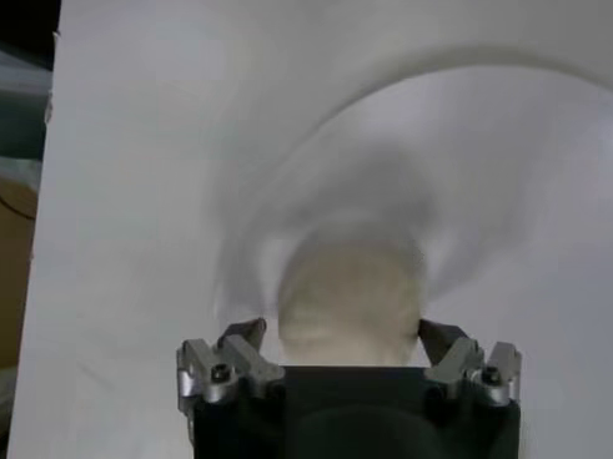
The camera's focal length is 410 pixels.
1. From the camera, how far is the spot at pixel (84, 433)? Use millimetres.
261 millimetres.
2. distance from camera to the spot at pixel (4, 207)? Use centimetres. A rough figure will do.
Depth: 97 centimetres.
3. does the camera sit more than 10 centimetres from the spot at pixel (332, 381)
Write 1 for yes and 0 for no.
1
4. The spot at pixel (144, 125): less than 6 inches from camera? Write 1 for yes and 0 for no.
0
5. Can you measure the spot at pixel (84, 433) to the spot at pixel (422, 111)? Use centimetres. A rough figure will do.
I'd say 29 centimetres.
